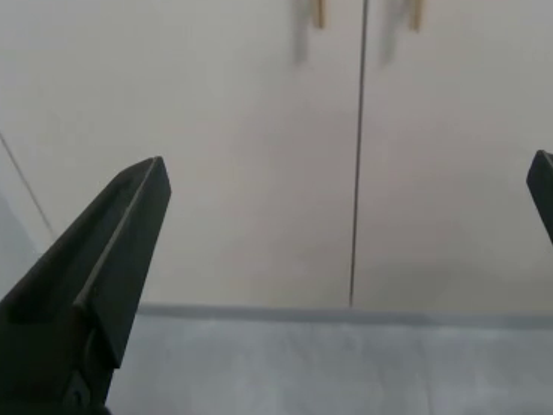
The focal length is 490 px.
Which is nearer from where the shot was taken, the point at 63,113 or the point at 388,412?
the point at 63,113

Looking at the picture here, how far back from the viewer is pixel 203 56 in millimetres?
452

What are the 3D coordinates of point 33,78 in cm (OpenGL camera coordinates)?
(-23.4, 12.5, -48.4)

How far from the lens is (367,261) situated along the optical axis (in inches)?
25.62

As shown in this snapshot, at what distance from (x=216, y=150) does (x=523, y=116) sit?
32.0cm

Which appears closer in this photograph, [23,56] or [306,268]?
[23,56]

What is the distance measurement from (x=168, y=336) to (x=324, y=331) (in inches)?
10.51

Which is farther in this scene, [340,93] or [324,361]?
[324,361]

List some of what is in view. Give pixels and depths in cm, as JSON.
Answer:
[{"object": "double cabinet doors", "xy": [361, 98], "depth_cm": 47.1}]

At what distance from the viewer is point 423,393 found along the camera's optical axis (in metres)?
0.758

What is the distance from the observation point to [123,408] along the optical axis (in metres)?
0.776

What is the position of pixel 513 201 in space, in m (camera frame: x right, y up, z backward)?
(0.279, 0.007, -0.554)

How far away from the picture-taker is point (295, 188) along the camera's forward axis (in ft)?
1.848

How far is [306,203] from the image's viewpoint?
1.897 feet

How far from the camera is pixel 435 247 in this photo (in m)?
0.624

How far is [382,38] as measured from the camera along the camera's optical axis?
16.71 inches

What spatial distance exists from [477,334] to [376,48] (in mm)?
588

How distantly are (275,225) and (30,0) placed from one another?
343 mm
